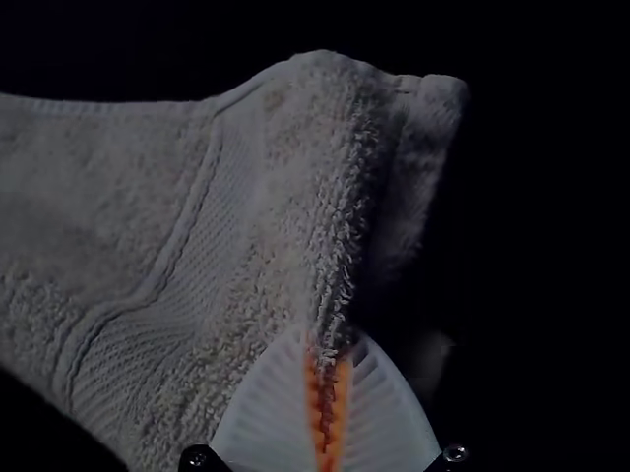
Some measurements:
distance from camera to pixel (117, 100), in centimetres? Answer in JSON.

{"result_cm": 21.8}

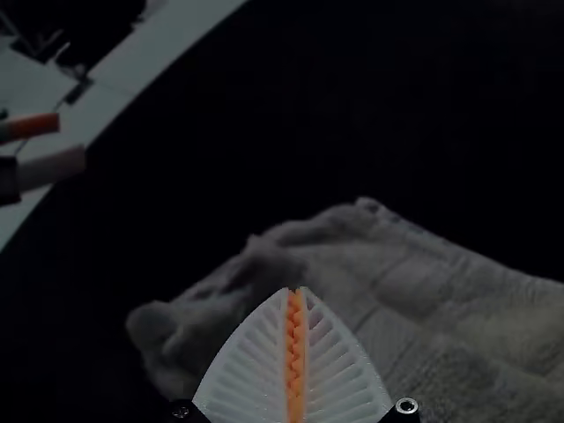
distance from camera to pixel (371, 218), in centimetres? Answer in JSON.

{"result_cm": 24.8}

